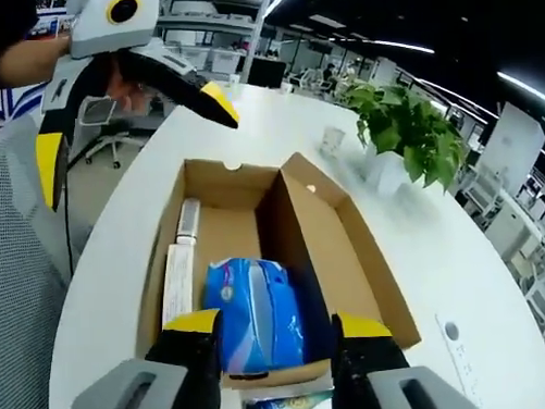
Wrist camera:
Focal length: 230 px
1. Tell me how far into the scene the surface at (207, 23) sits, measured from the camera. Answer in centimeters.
170cm
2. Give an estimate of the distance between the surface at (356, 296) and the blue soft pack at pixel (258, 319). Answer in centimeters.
13cm
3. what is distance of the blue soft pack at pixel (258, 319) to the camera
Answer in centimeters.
19cm
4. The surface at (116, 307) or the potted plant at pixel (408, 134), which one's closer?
the surface at (116, 307)
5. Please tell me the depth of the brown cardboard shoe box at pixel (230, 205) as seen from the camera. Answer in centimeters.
39cm
